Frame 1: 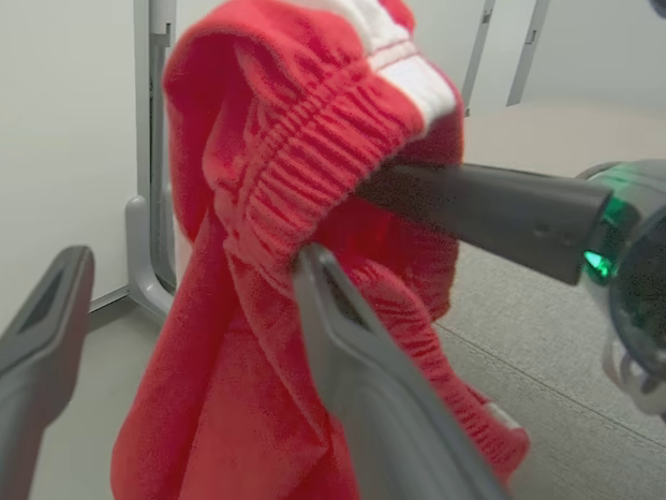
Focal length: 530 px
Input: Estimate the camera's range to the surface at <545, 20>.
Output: 1.417 m
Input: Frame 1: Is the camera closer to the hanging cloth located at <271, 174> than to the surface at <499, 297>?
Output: yes
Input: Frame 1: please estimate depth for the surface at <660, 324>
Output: 0.125 m
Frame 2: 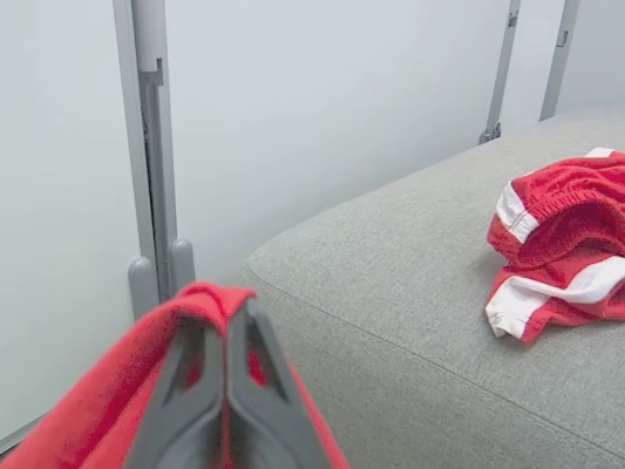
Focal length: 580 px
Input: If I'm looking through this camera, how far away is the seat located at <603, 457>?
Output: 0.370 m
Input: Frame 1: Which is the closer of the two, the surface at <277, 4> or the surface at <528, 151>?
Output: the surface at <277, 4>
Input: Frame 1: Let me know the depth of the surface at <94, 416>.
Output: 0.708 m
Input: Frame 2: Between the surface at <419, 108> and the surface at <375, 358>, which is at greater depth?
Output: the surface at <419, 108>
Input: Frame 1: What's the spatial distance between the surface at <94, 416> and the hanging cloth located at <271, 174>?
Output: 0.736 m
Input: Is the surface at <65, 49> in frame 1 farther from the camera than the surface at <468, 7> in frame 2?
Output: no
